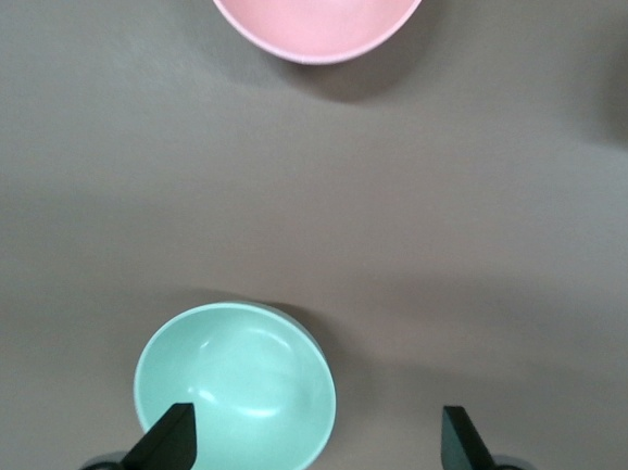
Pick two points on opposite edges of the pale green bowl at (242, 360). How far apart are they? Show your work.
Physical size: about 13.5 cm
Edge pixels: (169, 322), (308, 465)
Size in pixels = sqrt((308 - 169)^2 + (465 - 322)^2) = 199 px
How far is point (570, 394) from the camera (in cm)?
32.7
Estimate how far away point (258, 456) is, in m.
0.31
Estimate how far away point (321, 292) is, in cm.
31.8
